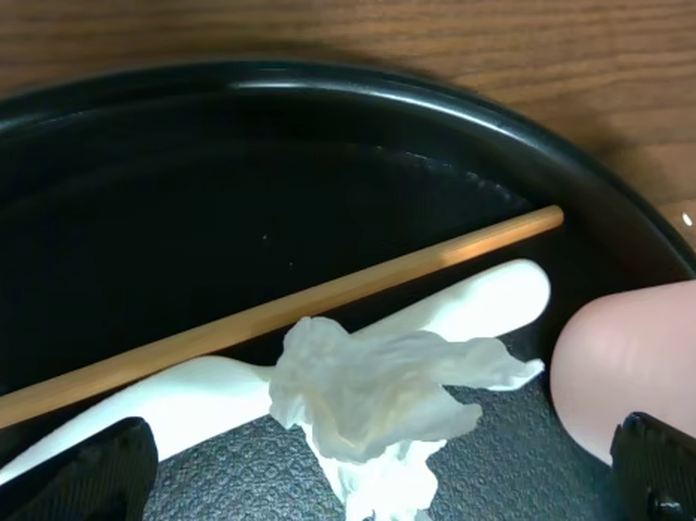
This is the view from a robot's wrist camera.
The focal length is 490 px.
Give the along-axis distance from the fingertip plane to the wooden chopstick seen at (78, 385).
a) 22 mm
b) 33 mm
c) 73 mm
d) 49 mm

a)

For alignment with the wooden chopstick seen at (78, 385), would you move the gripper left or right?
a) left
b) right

a)

